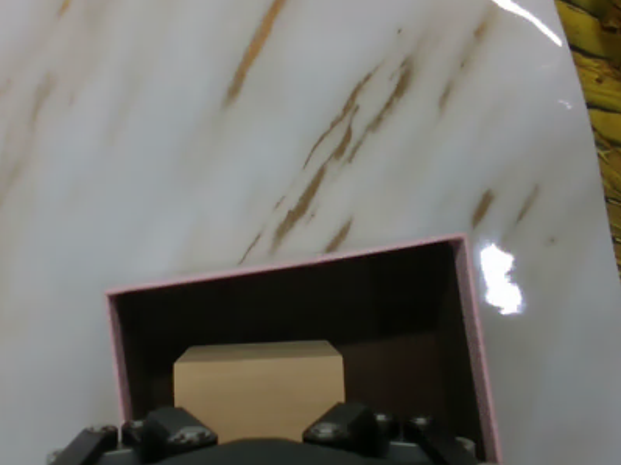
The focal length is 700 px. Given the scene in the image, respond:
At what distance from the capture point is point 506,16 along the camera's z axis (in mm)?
356

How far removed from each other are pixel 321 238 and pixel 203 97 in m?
0.091

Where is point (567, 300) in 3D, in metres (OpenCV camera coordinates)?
(0.126, 0.034, 0.354)

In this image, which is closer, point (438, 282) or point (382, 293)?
point (438, 282)

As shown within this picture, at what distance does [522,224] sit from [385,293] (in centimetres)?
7.6

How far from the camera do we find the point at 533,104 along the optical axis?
0.356 meters

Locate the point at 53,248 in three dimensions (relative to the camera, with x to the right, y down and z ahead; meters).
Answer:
(-0.124, 0.008, 0.335)

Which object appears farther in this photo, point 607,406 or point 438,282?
point 607,406

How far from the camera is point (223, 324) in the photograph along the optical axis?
0.338 meters

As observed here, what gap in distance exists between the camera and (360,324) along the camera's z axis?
34.4cm

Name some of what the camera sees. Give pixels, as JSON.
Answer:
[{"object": "block", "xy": [256, 388]}, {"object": "box", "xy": [296, 271]}]

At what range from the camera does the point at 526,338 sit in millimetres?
352

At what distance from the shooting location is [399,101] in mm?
351

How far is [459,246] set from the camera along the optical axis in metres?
0.283

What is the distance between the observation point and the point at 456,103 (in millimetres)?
353

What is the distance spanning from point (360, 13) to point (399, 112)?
53mm

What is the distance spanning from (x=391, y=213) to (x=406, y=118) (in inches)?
1.88
